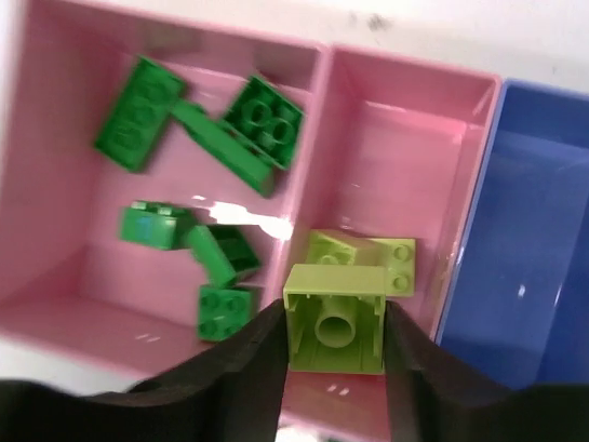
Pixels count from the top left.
[request] To slide the green lego at [134, 124] to the nearest side edge of the photo, which way should it move, left or right?
[reply] Left.
[request] If a curtain were drawn across the photo starting from the right edge, would the green lego at [134, 124] be hidden before the centre is?
[reply] No.
